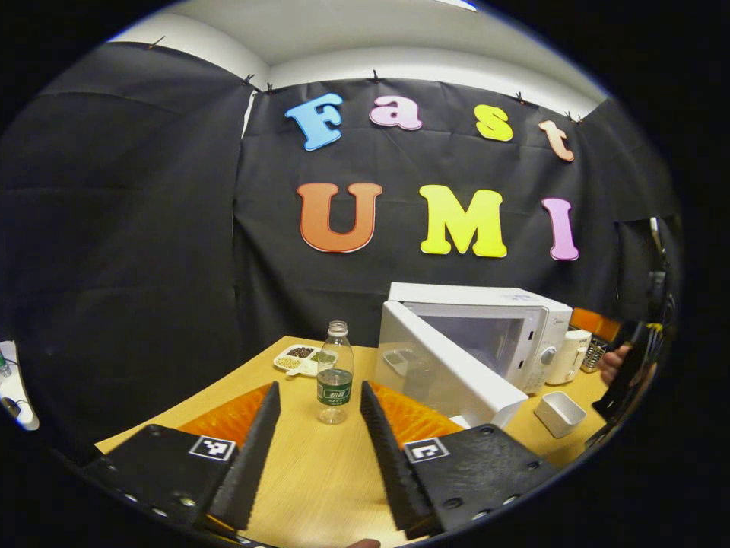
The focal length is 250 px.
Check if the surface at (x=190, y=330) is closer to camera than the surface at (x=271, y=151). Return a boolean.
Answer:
True
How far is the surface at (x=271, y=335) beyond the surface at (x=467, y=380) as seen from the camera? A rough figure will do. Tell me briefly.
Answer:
It's 28 in deeper.
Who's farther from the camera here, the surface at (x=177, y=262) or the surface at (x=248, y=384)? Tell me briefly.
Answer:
The surface at (x=177, y=262), I'd say.
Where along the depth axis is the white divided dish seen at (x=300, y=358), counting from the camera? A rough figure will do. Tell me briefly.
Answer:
The camera is 23 in from the white divided dish seen at (x=300, y=358).
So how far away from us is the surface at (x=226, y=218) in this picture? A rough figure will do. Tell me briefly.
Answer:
It's about 30 in away.
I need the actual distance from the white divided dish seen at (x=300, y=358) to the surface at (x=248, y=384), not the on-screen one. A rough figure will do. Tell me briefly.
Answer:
That's roughly 7 in.
